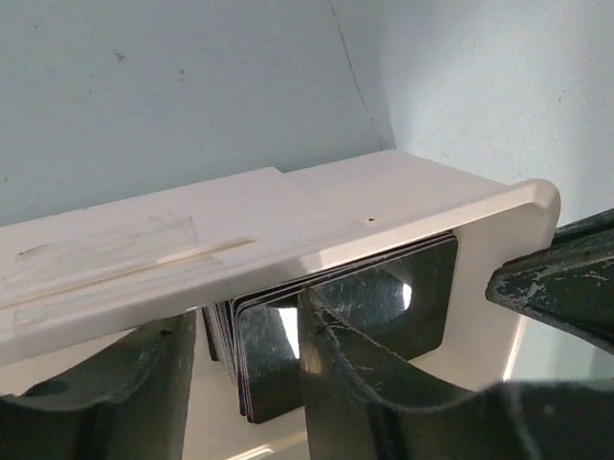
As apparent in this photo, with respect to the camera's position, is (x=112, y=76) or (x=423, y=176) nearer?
(x=112, y=76)

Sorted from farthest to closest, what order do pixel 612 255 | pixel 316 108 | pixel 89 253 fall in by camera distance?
pixel 316 108
pixel 612 255
pixel 89 253

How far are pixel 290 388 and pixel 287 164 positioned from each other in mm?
80

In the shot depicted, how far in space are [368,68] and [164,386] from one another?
0.423 ft

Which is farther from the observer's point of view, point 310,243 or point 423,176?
point 423,176

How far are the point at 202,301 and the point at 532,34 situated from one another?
0.570 feet

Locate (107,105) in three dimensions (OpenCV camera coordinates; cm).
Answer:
(-5.9, -3.6, 13.3)

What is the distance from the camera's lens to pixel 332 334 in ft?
0.34

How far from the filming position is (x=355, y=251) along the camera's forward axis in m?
0.12

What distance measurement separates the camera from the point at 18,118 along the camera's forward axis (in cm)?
12.3

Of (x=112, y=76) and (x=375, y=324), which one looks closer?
(x=112, y=76)

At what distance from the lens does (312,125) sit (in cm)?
16.9

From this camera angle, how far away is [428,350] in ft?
0.65

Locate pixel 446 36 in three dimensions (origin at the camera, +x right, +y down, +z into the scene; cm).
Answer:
(5.0, -7.0, 17.9)

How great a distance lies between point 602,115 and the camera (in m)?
0.24

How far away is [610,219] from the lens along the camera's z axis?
0.15m

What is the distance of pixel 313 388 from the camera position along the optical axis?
0.355ft

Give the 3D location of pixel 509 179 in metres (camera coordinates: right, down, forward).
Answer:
(0.092, -0.023, 0.231)

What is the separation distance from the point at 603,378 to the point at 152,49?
1.328ft

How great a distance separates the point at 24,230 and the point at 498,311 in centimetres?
15.9

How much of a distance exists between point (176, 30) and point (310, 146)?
0.201ft

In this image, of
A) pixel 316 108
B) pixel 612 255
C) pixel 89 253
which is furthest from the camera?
pixel 316 108

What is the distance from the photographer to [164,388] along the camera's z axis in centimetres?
8.8
